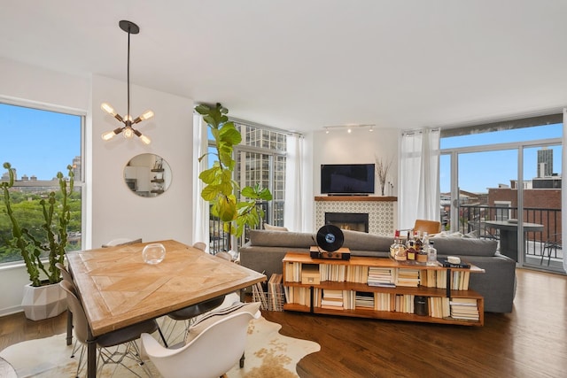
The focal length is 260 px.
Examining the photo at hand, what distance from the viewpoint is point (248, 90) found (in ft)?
11.5

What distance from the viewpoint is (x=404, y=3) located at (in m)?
1.84

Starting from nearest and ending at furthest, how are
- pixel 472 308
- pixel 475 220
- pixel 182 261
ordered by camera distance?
pixel 182 261, pixel 472 308, pixel 475 220

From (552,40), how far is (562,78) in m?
1.18

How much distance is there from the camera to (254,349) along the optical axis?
6.89 feet

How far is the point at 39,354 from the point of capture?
2.02 m

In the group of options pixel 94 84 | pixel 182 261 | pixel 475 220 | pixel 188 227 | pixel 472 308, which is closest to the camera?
pixel 182 261

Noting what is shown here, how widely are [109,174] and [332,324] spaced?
2.95 metres

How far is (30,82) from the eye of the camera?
2824 mm

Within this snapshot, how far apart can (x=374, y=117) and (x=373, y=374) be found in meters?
4.06

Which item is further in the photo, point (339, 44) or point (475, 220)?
point (475, 220)

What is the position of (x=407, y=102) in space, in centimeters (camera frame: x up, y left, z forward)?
(129, -185, 394)

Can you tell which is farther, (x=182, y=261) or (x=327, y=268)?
(x=327, y=268)

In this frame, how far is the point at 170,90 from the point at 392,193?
4.52 metres

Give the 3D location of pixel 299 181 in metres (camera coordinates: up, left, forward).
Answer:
(0.16, -0.38, 6.06)

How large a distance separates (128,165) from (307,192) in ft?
12.5

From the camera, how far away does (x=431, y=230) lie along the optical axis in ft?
14.6

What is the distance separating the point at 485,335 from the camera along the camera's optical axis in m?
2.32

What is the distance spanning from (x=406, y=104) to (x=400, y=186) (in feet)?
7.05

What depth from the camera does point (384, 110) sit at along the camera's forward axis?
4.36 meters

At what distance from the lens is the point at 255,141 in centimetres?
543

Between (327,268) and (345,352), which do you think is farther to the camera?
(327,268)

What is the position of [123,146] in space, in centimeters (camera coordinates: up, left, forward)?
(52, 194, 322)
